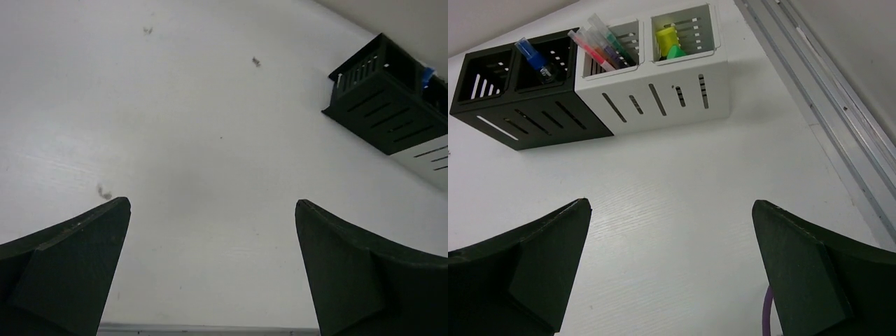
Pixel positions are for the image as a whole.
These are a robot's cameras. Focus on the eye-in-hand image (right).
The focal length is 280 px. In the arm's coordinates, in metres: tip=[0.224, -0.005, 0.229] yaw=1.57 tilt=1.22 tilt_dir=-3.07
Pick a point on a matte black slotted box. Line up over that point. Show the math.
Matte black slotted box: pixel (525, 112)
Spot straight below the gripper: (708, 243)
Gap right in the picture ≈ -0.231 m
Gap up in the picture ≈ 0.168 m
Picture right, in the arm's axes = (cos(yaw), sin(yaw)) = (cos(1.57), sin(1.57)) = (0.001, 1.000)
Picture up, in the arm's axes = (-sin(yaw), cos(yaw)) = (-1.000, 0.001)
Move = gap right * picture right + gap up * picture up = -0.231 * (0.001, 1.000) + 0.168 * (-1.000, 0.001) = (-0.168, -0.231) m
New position = tip + move = (0.224, -0.005) + (-0.168, -0.231) = (0.056, -0.236) m
Distance to move = sqrt((-0.168)^2 + (-0.231)^2) = 0.286 m
Lined up before moving (within 0.02 m)? 0.286 >= 0.02, so no
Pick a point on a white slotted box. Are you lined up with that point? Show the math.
White slotted box: pixel (665, 98)
Spot straight below the gripper: (708, 243)
Gap right in the picture ≈ -0.040 m
Gap up in the picture ≈ 0.178 m
Picture right, in the arm's axes = (cos(yaw), sin(yaw)) = (cos(1.57), sin(1.57)) = (0.001, 1.000)
Picture up, in the arm's axes = (-sin(yaw), cos(yaw)) = (-1.000, 0.001)
Move = gap right * picture right + gap up * picture up = -0.040 * (0.001, 1.000) + 0.178 * (-1.000, 0.001) = (-0.178, -0.040) m
New position = tip + move = (0.224, -0.005) + (-0.178, -0.040) = (0.046, -0.045) m
Distance to move = sqrt((-0.178)^2 + (-0.040)^2) = 0.182 m
Lined up (within 0.02 m)? 0.182 >= 0.02, so no
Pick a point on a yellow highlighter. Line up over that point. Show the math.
Yellow highlighter: pixel (669, 38)
Spot straight below the gripper: (708, 243)
Gap right in the picture ≈ -0.029 m
Gap up in the picture ≈ 0.251 m
Picture right, in the arm's axes = (cos(yaw), sin(yaw)) = (cos(1.57), sin(1.57)) = (0.001, 1.000)
Picture up, in the arm's axes = (-sin(yaw), cos(yaw)) = (-1.000, 0.001)
Move = gap right * picture right + gap up * picture up = -0.029 * (0.001, 1.000) + 0.251 * (-1.000, 0.001) = (-0.251, -0.029) m
New position = tip + move = (0.224, -0.005) + (-0.251, -0.029) = (-0.027, -0.034) m
Distance to move = sqrt((-0.251)^2 + (-0.029)^2) = 0.253 m
Lined up before moving (within 0.02 m)? 0.253 >= 0.02, so no
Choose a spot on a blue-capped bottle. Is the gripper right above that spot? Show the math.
Blue-capped bottle: pixel (534, 60)
Spot straight below the gripper: (708, 243)
Gap right in the picture ≈ -0.215 m
Gap up in the picture ≈ 0.238 m
Picture right, in the arm's axes = (cos(yaw), sin(yaw)) = (cos(1.57), sin(1.57)) = (0.001, 1.000)
Picture up, in the arm's axes = (-sin(yaw), cos(yaw)) = (-1.000, 0.001)
Move = gap right * picture right + gap up * picture up = -0.215 * (0.001, 1.000) + 0.238 * (-1.000, 0.001) = (-0.238, -0.215) m
New position = tip + move = (0.224, -0.005) + (-0.238, -0.215) = (-0.014, -0.220) m
Distance to move = sqrt((-0.238)^2 + (-0.215)^2) = 0.321 m
Lined up (within 0.02 m)? 0.321 >= 0.02, so no
